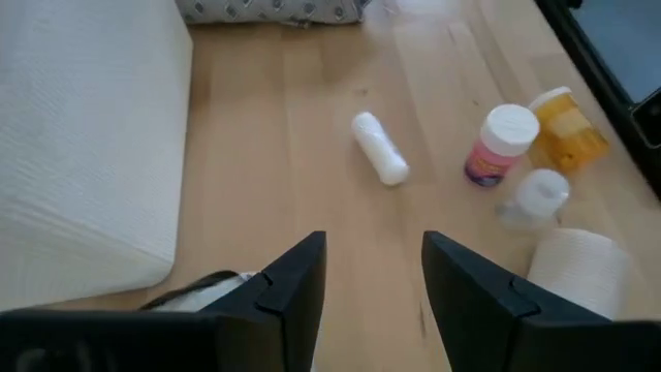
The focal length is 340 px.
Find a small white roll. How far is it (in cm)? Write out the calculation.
Location: (388, 163)
Edges: (368, 155), (391, 141)
Size in the image = √((391 − 368)² + (155 − 141)²) = 27 px
True size ≈ 2.7 cm
Depth = focal length × true size / size in the image = 340 × 2.7 / 27 = 34.0 cm
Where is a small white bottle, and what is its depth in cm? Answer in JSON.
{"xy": [540, 196], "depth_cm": 25.2}
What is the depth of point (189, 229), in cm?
33.1
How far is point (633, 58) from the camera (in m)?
0.366
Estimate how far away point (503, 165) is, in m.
0.276
